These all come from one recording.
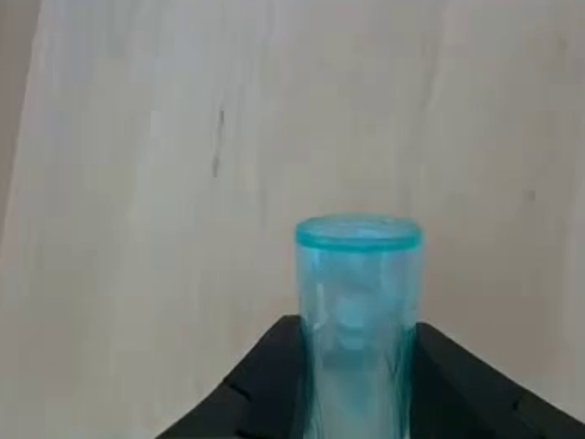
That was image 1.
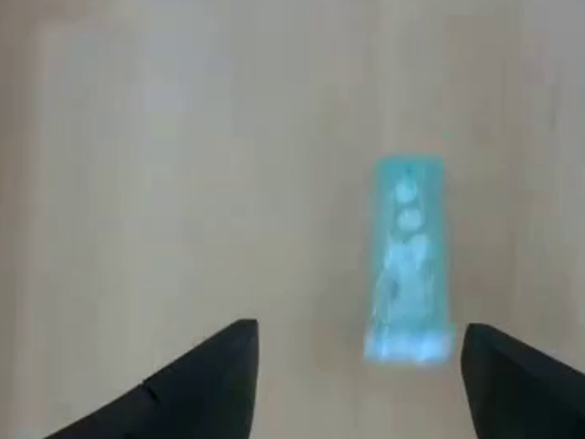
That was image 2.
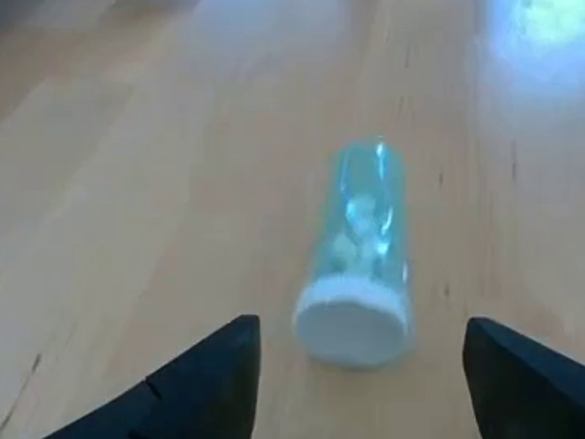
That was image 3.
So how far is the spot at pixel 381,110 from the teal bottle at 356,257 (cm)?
10.0
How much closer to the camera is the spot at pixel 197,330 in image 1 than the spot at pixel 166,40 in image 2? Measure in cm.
3.3
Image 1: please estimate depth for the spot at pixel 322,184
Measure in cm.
17.6
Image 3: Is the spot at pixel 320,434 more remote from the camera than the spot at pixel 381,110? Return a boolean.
False
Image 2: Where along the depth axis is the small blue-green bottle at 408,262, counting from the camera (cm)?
17.8
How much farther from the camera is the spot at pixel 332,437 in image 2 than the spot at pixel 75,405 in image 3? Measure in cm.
5.1
